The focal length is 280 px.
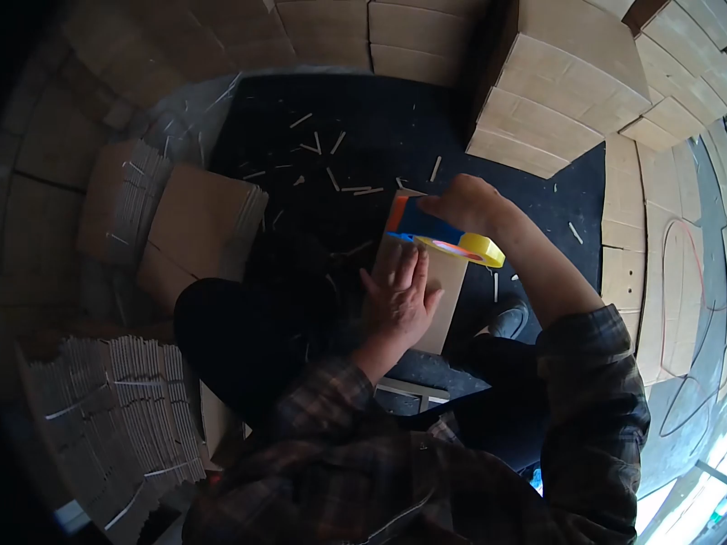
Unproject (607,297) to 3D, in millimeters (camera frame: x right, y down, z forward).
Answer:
(716, 84, 602)

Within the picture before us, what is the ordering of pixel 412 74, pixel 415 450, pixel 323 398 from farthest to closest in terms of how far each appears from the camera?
pixel 412 74 → pixel 323 398 → pixel 415 450

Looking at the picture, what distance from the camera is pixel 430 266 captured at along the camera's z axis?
0.440 metres

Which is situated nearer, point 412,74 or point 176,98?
point 412,74

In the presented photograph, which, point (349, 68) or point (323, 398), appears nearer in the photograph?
point (323, 398)

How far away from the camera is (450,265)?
430 mm

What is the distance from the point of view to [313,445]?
24.9cm

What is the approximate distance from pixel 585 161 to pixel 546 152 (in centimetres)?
25.7

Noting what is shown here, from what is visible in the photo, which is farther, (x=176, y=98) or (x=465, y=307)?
(x=176, y=98)

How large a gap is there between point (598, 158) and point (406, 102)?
61.1 centimetres

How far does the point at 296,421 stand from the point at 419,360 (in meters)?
0.454

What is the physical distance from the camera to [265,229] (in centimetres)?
73.2

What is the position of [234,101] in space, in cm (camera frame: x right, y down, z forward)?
(-45.7, -55.4, 74.1)

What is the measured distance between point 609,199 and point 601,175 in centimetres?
8.3

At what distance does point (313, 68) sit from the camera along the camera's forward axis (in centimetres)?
70.3

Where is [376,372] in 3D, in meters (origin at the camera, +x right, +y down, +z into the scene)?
(0.015, 0.140, 0.378)

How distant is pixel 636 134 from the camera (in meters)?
0.532

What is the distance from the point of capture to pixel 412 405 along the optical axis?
2.230 feet

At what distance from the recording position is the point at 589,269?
0.609m

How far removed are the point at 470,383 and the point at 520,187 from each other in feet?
1.772

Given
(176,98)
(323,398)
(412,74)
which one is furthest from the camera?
(176,98)

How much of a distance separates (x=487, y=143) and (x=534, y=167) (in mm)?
147

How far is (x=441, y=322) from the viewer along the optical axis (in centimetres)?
44.0
